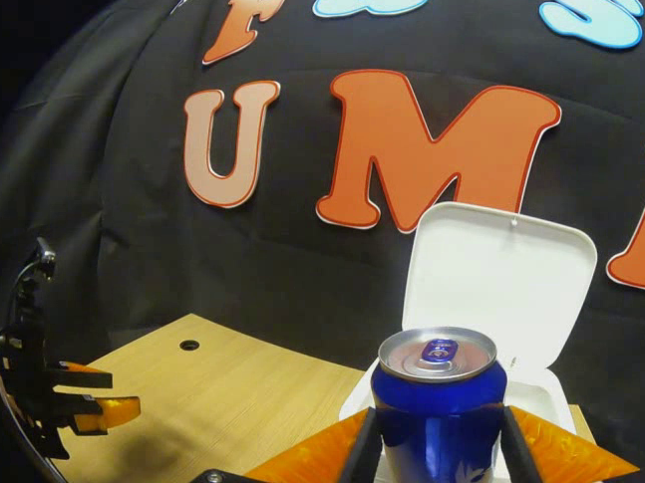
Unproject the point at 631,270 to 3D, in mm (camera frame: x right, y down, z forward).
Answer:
(458, 36, 315)

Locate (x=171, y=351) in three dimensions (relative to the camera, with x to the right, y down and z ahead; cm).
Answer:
(-39.5, 27.2, 68.3)

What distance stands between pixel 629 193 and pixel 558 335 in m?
0.285

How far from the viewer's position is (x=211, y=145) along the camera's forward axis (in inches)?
24.68

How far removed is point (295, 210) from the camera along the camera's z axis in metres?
0.567

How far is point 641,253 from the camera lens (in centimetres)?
29.9

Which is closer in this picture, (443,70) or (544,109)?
(544,109)

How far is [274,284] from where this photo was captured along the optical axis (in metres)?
0.666

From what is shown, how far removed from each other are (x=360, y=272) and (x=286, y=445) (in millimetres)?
360

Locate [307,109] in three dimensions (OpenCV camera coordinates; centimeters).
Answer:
(-4.2, -24.6, 49.3)

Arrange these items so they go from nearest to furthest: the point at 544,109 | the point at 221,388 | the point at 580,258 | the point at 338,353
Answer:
the point at 580,258 < the point at 544,109 < the point at 221,388 < the point at 338,353

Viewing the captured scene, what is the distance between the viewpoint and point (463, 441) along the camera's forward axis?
0.092 metres

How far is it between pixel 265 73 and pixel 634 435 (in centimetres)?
113.7

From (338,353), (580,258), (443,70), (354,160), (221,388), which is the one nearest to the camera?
(580,258)

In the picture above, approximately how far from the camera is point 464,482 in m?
0.094

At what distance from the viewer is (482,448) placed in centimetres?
9.4

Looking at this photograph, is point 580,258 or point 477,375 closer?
point 477,375

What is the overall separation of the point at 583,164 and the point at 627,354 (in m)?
0.414

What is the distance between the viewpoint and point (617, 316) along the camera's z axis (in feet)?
1.128

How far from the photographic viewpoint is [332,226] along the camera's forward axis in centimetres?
54.0

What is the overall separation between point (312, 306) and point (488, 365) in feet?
1.807

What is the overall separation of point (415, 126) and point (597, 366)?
1.931 ft
